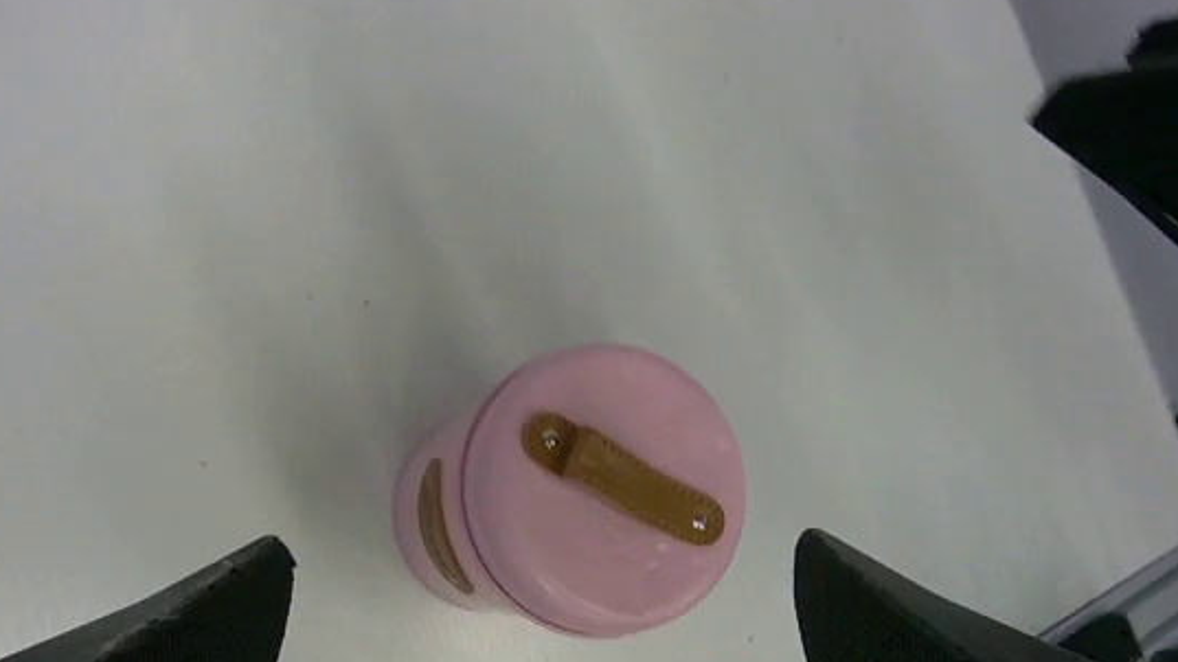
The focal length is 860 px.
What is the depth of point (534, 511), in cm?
29.7
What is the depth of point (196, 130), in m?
0.432
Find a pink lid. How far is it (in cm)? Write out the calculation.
Position in the image: (586, 566)
Endpoints: (573, 349), (635, 629)
Size in the image = sqrt((635 - 573)^2 + (629 - 349)^2) = 287 px
Actual size ≈ 10.4 cm
Distance = focal length * actual size / size in the image = 860 * 10.4 / 287 = 31.2 cm
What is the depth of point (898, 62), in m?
0.615
